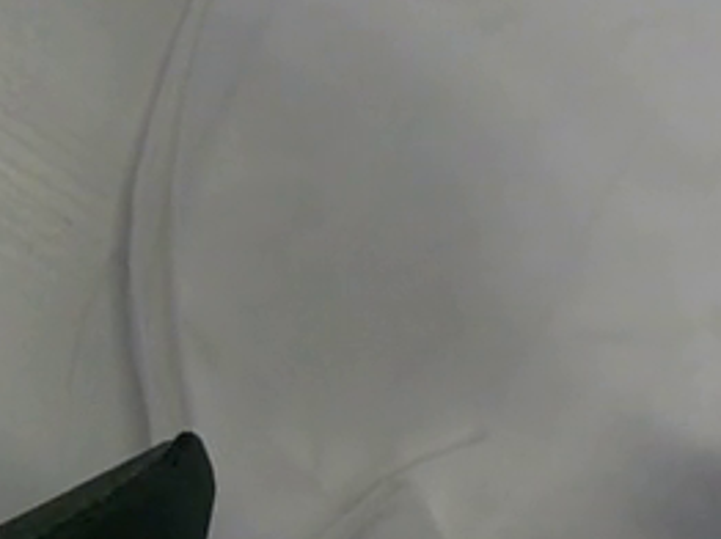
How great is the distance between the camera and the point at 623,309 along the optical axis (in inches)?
14.91

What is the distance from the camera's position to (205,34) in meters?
0.328

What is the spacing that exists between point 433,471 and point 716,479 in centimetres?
12.0

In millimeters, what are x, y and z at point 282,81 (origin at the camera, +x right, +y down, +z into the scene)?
(-22, -56, 337)

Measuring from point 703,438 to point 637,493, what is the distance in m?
0.036

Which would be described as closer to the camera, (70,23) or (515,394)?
(70,23)

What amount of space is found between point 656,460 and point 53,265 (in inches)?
8.48

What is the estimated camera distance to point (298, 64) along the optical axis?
338 millimetres

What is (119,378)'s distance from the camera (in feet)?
1.040

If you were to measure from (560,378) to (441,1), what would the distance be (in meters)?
0.132

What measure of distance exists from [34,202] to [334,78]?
3.74 inches

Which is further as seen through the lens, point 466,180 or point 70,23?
point 466,180

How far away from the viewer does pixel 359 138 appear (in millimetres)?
345

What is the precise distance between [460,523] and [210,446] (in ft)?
0.287

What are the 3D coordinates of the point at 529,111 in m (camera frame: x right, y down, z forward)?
(0.058, -0.054, 0.366)

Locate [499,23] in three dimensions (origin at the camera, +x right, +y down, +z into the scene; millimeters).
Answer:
(47, -82, 363)

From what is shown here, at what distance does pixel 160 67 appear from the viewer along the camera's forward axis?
0.324 meters

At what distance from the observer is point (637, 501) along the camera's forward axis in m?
0.379

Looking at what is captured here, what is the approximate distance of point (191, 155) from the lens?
1.072 ft

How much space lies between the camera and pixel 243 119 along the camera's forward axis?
0.332 metres

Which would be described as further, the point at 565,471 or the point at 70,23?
the point at 565,471
